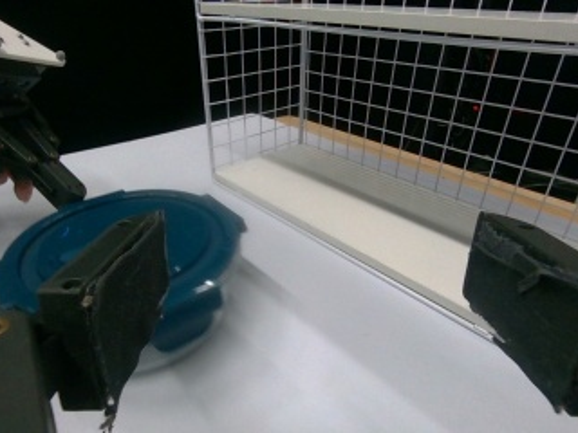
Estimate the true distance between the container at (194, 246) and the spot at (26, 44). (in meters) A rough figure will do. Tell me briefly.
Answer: Somewhere around 0.23 m.
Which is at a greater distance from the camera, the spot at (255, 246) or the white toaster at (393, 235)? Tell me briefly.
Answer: I can't see the white toaster here.
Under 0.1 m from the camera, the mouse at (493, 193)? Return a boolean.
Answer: I can't answer that: there isn't a mouse in the photo.
